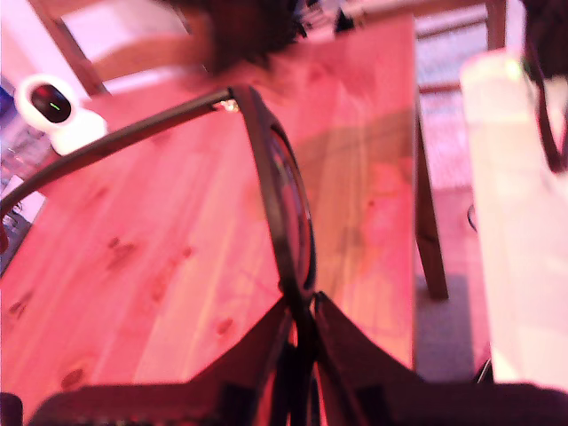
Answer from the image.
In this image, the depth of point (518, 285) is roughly 26.4 centimetres.
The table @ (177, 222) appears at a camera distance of 44.5 centimetres.
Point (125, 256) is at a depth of 44.1 centimetres.
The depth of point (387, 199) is 36.2 centimetres.
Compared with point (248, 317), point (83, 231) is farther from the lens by 15.9 centimetres.
